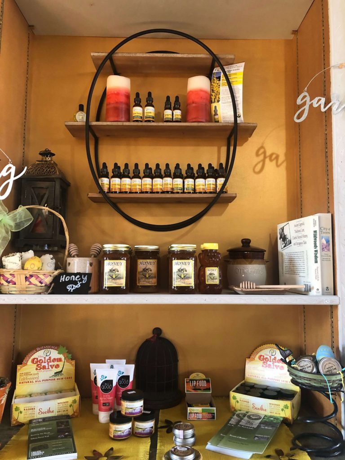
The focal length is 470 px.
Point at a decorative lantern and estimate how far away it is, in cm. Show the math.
Pixel: (46, 195)
Edges: (42, 249), (46, 148)
Size in pixels = √((46 − 42)² + (249 − 148)²) = 101 px
Physical size ≈ 31.2 cm
Distance from the camera = focal length × physical size ÷ size in pixels = 470 × 31.2 ÷ 101 = 145.2 cm
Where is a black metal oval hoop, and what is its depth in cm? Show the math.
Pixel: (89, 132)
Edges: (148, 30), (166, 230)
Size in pixels = √((166 − 148)² + (230 − 30)²) = 201 px
Physical size ≈ 64.3 cm
Distance from the camera = focal length × physical size ÷ size in pixels = 470 × 64.3 ÷ 201 = 150.4 cm
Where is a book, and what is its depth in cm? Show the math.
Pixel: (307, 254)
Edges: (304, 217), (310, 294)
Size in pixels = √((310 − 304)² + (294 − 217)²) = 77 px
Physical size ≈ 22.1 cm
Distance from the camera = focal length × physical size ÷ size in pixels = 470 × 22.1 ÷ 77 = 134.9 cm
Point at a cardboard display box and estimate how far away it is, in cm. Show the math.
Pixel: (45, 385)
Edges: (27, 422), (63, 347)
Size in pixels = √((63 − 27)² + (422 − 347)²) = 83 px
Physical size ≈ 25.2 cm
Distance from the camera = focal length × physical size ÷ size in pixels = 470 × 25.2 ÷ 83 = 142.7 cm
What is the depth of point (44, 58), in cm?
161.3
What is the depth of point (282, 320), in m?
1.551
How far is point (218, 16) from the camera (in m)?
1.517
